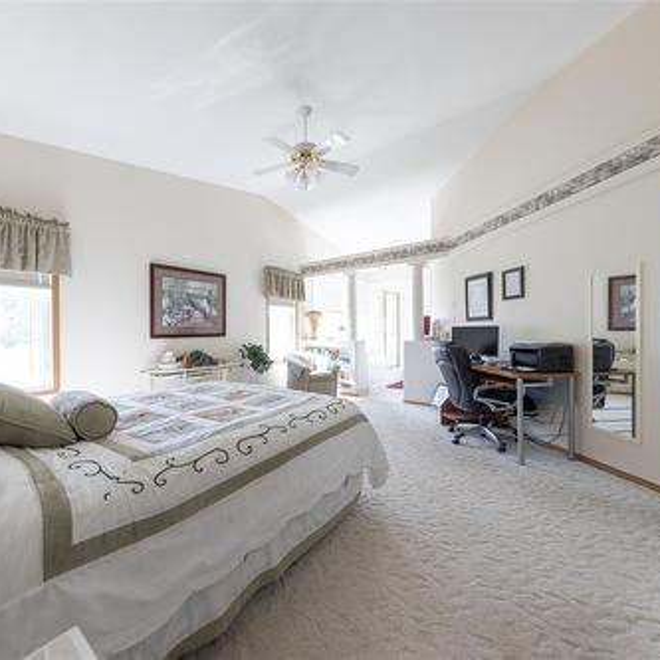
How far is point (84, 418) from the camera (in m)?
1.492
